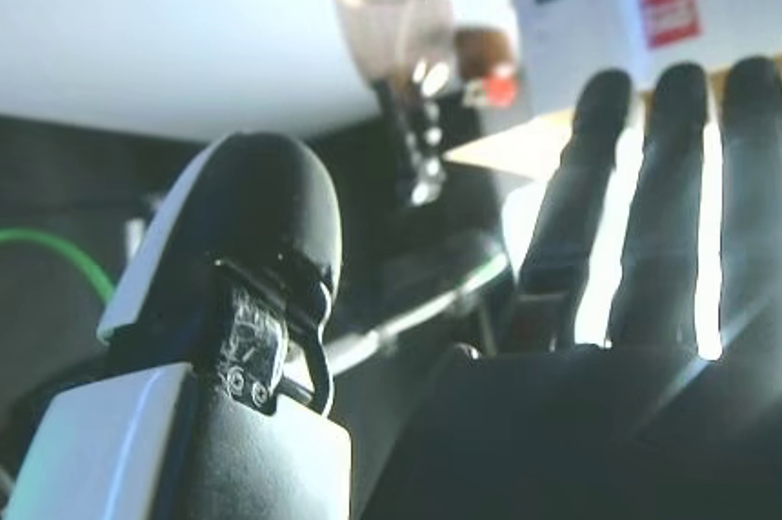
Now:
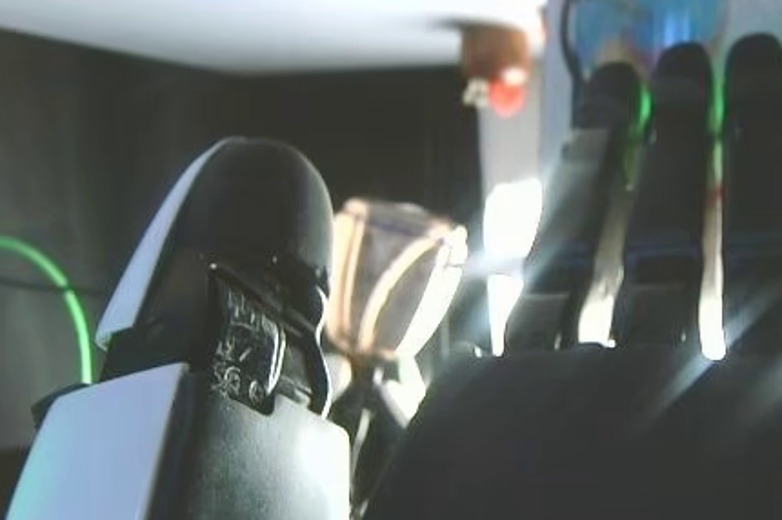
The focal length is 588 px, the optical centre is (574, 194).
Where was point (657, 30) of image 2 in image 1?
out of view
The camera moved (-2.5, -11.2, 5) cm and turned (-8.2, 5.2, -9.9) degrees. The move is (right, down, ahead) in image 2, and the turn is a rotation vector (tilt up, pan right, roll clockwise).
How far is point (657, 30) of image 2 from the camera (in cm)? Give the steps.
In image 1: out of view, so can't triangulate
Depth: about 19.9 cm
